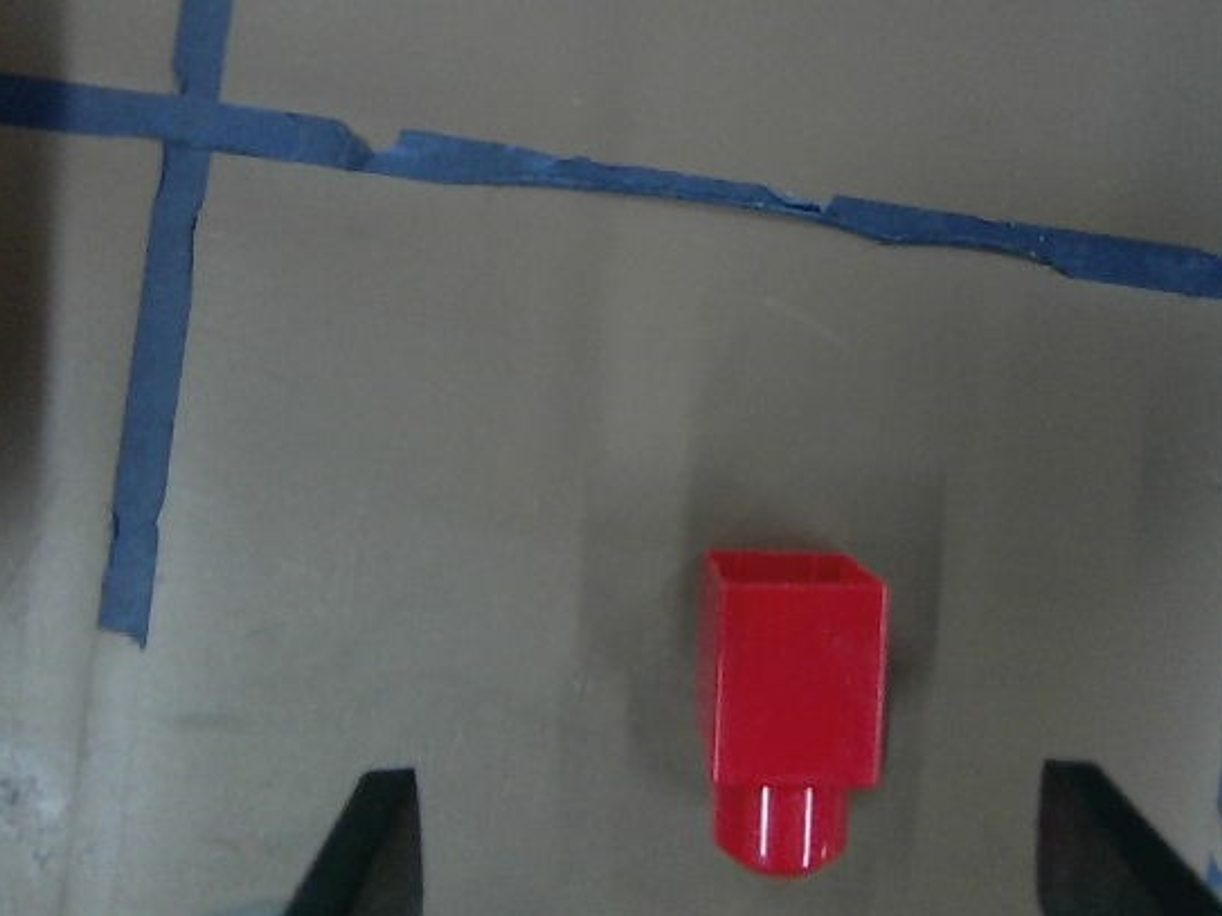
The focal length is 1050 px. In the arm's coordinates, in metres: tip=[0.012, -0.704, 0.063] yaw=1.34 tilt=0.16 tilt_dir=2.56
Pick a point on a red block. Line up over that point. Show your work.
Red block: pixel (793, 622)
Spot straight below the gripper: (704, 742)
Gap right in the picture: about 0.016 m
Gap up in the picture: about 0.021 m
Picture right, in the arm's axes = (cos(yaw), sin(yaw)) = (cos(1.34), sin(1.34)) = (0.229, 0.973)
Picture up, in the arm's axes = (-sin(yaw), cos(yaw)) = (-0.973, 0.229)
Move = gap right * picture right + gap up * picture up = 0.016 * (0.229, 0.973) + 0.021 * (-0.973, 0.229) = (-0.017, 0.020) m
Target = tip + move = (0.012, -0.704) + (-0.017, 0.020) = (-0.005, -0.684) m
Distance to move = sqrt((-0.017)^2 + 0.020^2) = 0.026 m
Lined up before moving (within 0.02 m)? 0.026 >= 0.02, so no
